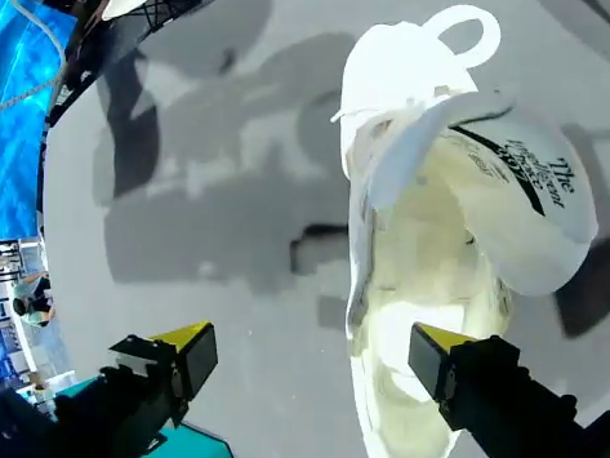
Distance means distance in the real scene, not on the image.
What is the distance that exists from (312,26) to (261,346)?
0.318 meters

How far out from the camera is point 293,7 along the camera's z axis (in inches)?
8.61

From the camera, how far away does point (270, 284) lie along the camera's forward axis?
241 mm

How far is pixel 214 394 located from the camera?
0.282 m

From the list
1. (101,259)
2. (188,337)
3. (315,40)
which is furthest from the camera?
(101,259)

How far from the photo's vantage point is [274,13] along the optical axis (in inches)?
8.91

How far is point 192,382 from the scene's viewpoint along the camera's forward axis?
8.0 cm

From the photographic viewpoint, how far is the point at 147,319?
0.314m

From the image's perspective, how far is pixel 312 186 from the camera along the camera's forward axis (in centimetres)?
22.2

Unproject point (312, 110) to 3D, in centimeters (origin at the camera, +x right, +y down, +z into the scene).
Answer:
(0.5, -10.1, 21.8)

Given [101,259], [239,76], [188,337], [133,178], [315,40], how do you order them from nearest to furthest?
[188,337]
[315,40]
[239,76]
[133,178]
[101,259]

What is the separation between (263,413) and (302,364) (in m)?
0.097

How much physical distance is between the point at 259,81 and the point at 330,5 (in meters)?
0.110

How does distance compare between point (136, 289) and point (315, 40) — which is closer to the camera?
point (315, 40)

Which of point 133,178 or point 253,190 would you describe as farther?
point 133,178

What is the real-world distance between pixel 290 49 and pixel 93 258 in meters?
0.440

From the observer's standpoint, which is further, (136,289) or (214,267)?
(136,289)

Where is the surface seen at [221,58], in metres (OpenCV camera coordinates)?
(-0.096, -0.187, 0.250)

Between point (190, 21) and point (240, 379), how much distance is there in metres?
0.458

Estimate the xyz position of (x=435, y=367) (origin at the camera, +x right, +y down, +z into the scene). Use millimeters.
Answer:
(42, 46, 75)

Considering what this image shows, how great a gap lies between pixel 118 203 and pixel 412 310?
15.18 inches

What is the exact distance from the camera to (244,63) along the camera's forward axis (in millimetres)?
240

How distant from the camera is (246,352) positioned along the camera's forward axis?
257mm
